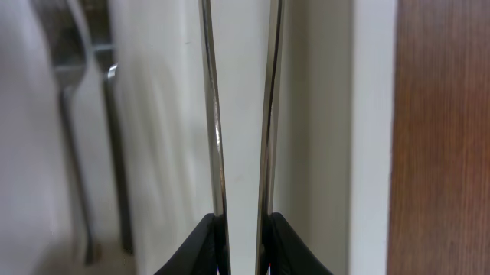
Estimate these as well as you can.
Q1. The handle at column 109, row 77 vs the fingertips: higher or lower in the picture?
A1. higher

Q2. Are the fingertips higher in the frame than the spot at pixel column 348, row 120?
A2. no

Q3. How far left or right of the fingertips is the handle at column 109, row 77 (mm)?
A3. left: 86 mm

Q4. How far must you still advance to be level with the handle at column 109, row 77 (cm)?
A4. 8.7 cm

